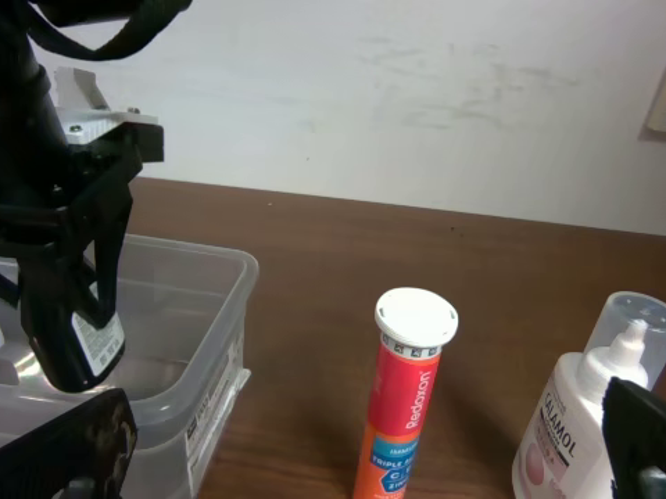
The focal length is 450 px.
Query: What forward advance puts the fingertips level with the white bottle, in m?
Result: 0.082 m
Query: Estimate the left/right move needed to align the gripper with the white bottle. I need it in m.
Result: right 0.103 m
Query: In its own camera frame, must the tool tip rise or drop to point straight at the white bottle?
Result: down
